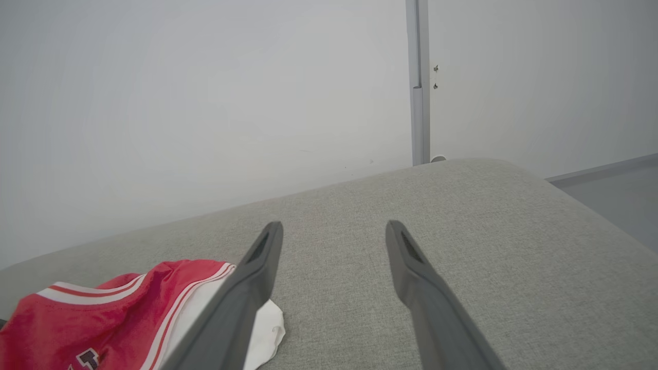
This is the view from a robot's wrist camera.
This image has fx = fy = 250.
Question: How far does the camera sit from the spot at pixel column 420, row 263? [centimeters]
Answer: 8.1 cm

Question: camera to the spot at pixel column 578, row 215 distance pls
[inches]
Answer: 11.6 in

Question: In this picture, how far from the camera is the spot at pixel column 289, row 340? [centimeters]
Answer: 23.0 cm

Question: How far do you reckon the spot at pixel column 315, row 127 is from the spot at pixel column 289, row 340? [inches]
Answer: 17.3 in

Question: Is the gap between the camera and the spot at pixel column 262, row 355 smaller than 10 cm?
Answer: no

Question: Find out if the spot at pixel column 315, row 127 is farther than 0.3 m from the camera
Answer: yes

